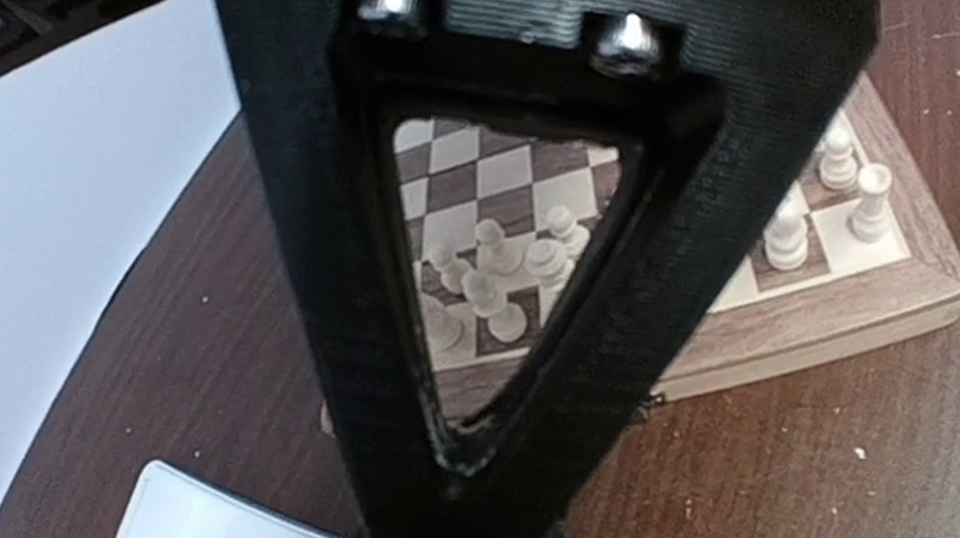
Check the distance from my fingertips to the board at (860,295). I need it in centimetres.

Around 18.9 centimeters, I'd say.

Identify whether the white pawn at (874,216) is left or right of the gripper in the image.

right

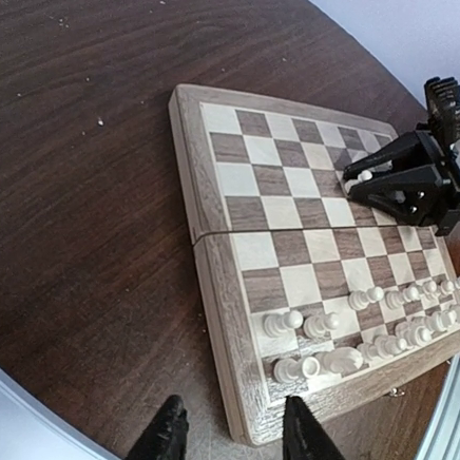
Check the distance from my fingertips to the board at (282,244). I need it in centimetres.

Around 17.6 centimeters, I'd say.

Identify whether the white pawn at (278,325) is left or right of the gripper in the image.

right

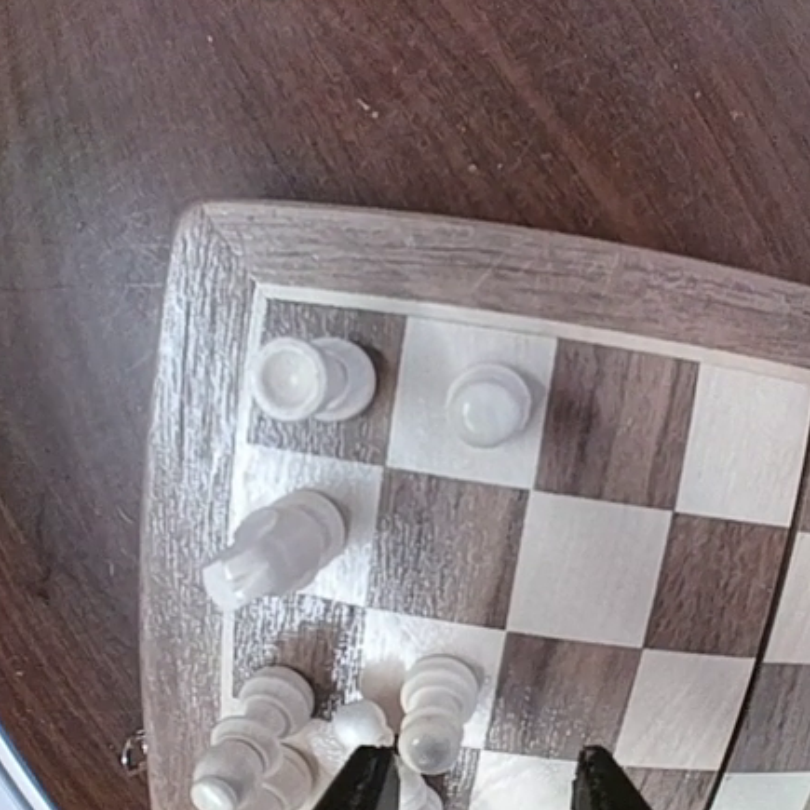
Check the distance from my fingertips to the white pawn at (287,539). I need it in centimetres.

Around 5.0 centimeters, I'd say.

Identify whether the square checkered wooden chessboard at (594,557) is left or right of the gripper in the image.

right

